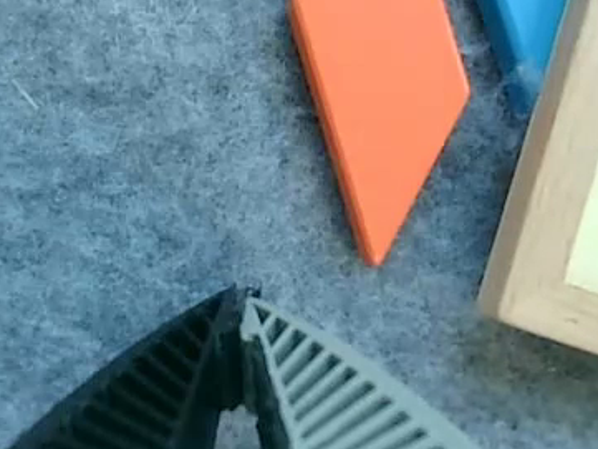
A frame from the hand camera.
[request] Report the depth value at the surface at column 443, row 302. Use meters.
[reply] about 0.136 meters
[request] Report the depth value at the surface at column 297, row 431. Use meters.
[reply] about 0.093 meters
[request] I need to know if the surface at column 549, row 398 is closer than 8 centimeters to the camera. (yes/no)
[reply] no
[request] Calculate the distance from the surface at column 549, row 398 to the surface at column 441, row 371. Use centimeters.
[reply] about 2.1 centimeters
